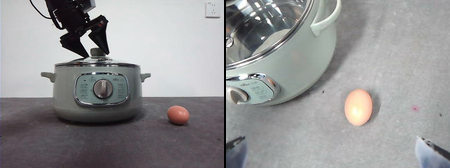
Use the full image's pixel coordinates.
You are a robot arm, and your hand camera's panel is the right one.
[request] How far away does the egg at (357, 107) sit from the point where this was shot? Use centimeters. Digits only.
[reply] 36.9
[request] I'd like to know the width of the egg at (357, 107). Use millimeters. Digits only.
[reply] 43
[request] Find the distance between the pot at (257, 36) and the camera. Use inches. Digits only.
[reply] 19.0
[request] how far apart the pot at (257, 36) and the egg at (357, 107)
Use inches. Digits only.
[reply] 10.0
